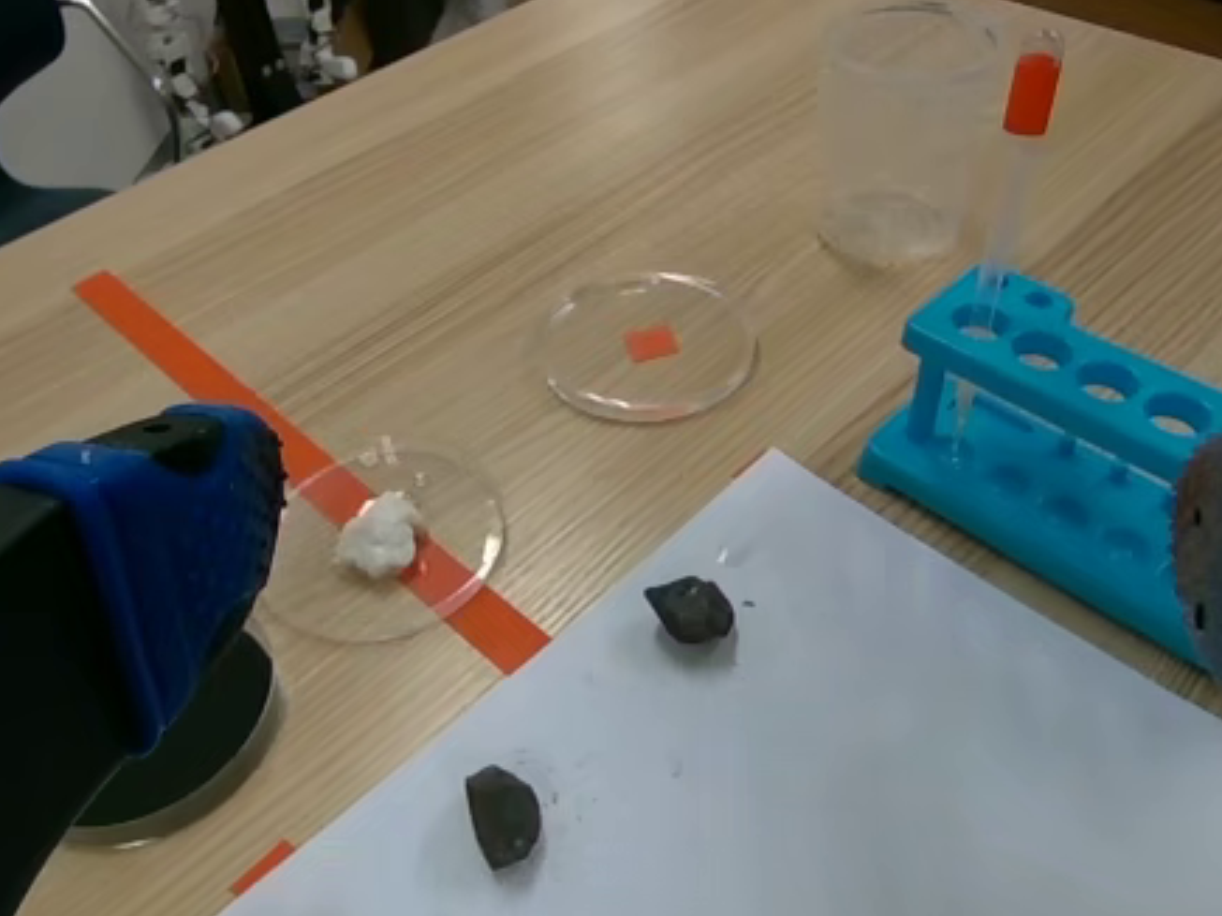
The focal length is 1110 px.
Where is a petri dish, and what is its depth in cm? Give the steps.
Position in the image: (639, 347)
Opposite edges: (540, 347), (757, 347)
Size in the image = 757 − 540 = 217 px
True size ≈ 9.1 cm
Distance from the camera = focal length × true size ÷ size in the image = 1110 × 9.1 ÷ 217 = 46.5 cm
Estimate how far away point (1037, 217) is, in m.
0.517
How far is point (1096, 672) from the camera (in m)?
0.341
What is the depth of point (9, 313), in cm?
51.5
